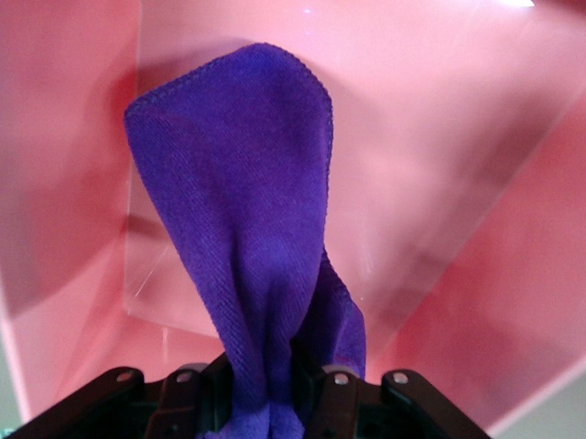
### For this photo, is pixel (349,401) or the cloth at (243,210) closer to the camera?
pixel (349,401)

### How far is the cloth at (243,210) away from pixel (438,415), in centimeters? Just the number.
8.5

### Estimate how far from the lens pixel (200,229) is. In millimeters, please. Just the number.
117

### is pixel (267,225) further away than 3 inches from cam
Yes.

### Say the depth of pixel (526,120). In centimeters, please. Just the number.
17.8

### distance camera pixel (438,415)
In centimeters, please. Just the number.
9.0

